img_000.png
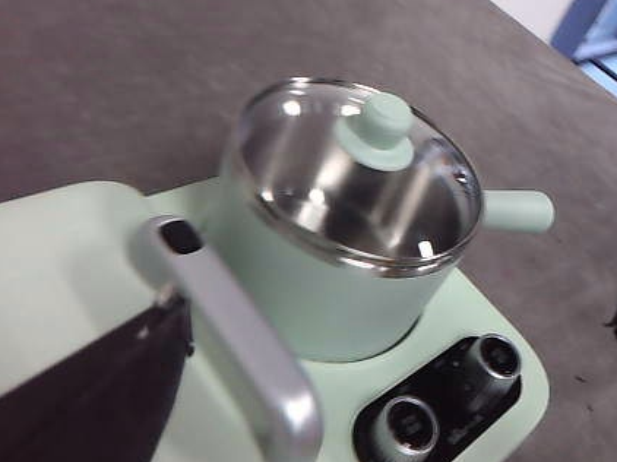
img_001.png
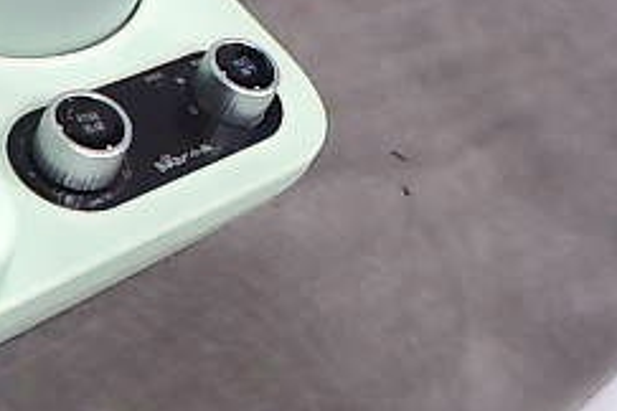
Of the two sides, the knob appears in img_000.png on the right.
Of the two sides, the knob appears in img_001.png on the left.
